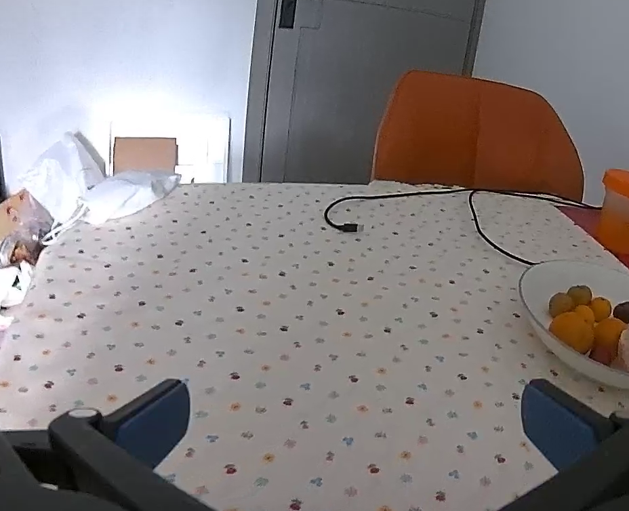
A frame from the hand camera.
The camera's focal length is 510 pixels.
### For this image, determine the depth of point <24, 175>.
about 1.60 m

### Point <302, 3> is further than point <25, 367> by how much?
about 1.36 m

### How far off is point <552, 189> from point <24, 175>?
about 1.69 m

